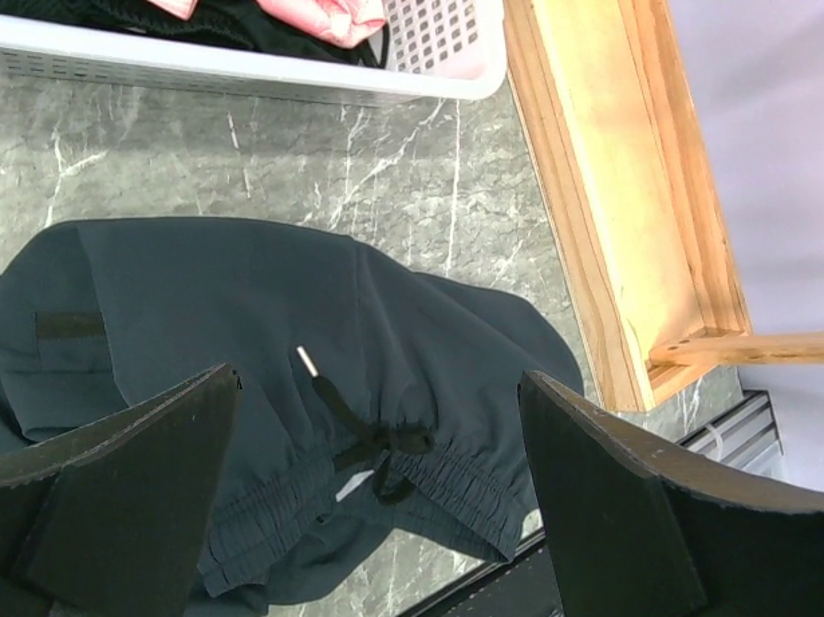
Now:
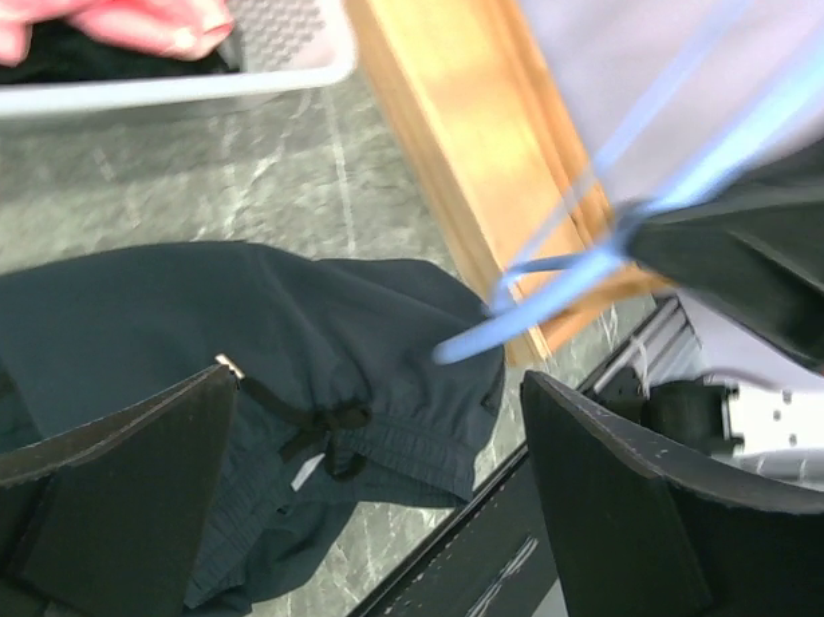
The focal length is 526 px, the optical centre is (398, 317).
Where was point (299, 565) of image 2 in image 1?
[321, 577]
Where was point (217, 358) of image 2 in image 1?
[298, 349]
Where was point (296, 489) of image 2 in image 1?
[339, 500]
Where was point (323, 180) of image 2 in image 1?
[436, 192]
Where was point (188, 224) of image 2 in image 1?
[297, 207]
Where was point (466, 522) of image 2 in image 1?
[495, 577]
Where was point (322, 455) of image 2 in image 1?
[371, 472]
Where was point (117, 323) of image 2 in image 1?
[211, 291]
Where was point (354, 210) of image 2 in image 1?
[458, 229]
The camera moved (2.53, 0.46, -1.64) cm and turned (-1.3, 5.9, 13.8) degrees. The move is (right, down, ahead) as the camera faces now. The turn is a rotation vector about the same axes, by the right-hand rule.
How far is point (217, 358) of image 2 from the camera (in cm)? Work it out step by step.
Same point in image 1: (298, 349)
Lens distortion: small
Corrected for the turn = (298, 349) rotated by (1.3, -5.9, -13.8) degrees = (251, 368)
Parallax in x = 251 - 217 = 34 px
Pixels from centre = 251 - 398 = -147 px
Depth = (focal length * move right - pixels from centre * move ahead) / parallax = (526 * 2.53 - (-147) * (-1.64)) / 34 = (1330.78 - 241.08) / 34 = 1089.7 / 34 = 32.1 cm
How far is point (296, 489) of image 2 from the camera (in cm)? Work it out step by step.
Same point in image 1: (339, 500)
Lens distortion: small
Corrected for the turn = (339, 500) rotated by (1.3, -5.9, -13.8) degrees = (329, 504)
Parallax in x = 329 - 296 = 33 px
Pixels from centre = 329 - 398 = -69 px
Depth = (focal length * move right - pixels from centre * move ahead) / parallax = (526 * 2.53 - (-69) * (-1.64)) / 33 = (1330.78 - 113.16) / 33 = 1217.62 / 33 = 36.9 cm
